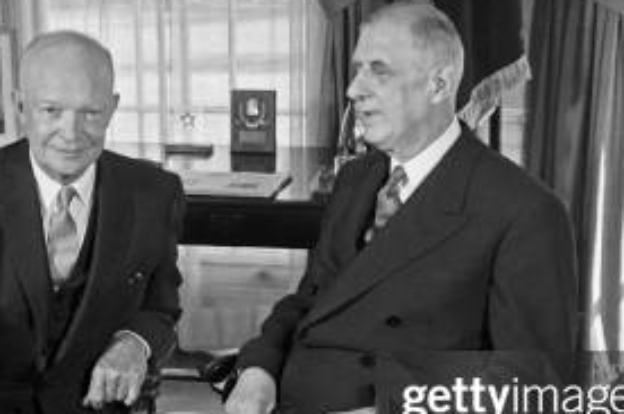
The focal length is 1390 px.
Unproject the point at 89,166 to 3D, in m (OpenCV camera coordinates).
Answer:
(-0.46, -0.08, 2.86)

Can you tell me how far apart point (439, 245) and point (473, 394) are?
29 centimetres

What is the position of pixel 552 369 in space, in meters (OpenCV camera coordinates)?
(0.44, 0.30, 2.56)

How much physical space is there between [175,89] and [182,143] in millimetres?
437

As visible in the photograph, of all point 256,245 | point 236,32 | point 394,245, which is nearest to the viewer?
point 394,245

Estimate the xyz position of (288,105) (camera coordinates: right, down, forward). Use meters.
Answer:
(-0.08, -0.36, 4.93)

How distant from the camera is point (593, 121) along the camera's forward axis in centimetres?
441

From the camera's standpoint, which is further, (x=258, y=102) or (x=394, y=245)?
(x=258, y=102)

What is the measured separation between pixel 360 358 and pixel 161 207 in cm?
54

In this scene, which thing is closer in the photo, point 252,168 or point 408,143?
point 408,143

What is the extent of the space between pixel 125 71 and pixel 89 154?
224 centimetres

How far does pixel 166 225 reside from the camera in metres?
2.90

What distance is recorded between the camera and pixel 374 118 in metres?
2.76

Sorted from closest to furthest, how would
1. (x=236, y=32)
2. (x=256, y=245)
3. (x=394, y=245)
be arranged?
(x=394, y=245) → (x=256, y=245) → (x=236, y=32)

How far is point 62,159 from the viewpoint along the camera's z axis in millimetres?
2786

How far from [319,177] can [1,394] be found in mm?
1634

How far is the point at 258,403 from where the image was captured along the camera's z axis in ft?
8.90

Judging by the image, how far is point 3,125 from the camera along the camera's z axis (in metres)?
4.52

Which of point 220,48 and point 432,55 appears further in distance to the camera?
point 220,48

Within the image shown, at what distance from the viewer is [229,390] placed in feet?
9.30

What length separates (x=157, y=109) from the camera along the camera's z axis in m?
5.02

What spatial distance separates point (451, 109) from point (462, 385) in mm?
545

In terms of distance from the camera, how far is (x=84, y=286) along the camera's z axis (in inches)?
111
